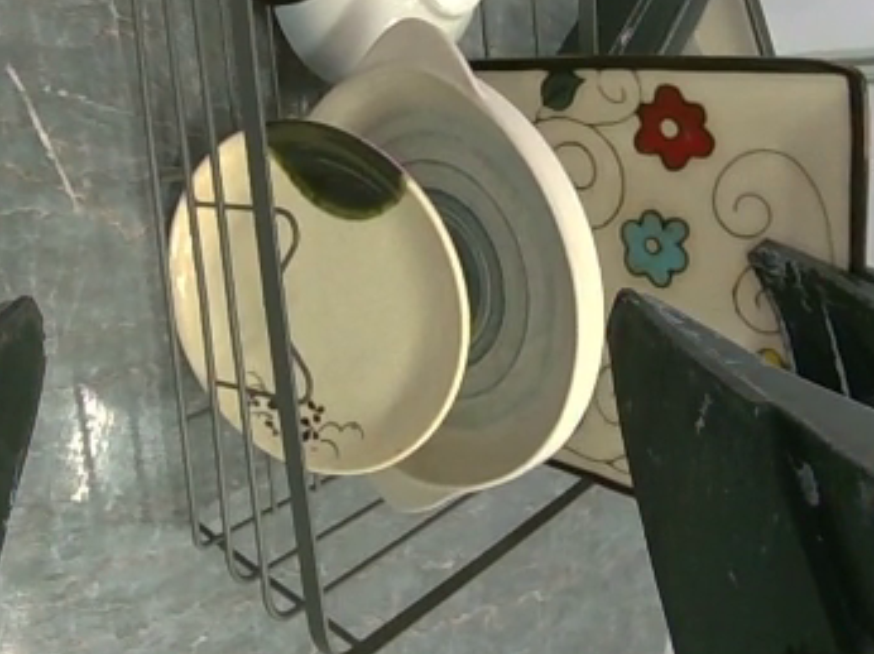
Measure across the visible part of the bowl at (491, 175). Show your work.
Physical size ~ 18.5 cm
Opposite edges: (426, 22), (505, 480)
Apparent size = sqrt((505 - 426)**2 + (480 - 22)**2) = 465 px
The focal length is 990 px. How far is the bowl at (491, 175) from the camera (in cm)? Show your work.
Distance from the camera = focal length * physical size / apparent size = 990 * 18.5 / 465 = 39.4 cm
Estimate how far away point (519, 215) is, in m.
0.375
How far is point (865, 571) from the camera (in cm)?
7.7
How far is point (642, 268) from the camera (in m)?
0.465
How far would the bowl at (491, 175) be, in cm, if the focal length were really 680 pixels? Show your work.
Distance from the camera = focal length * physical size / apparent size = 680 * 18.5 / 465 = 27.1 cm
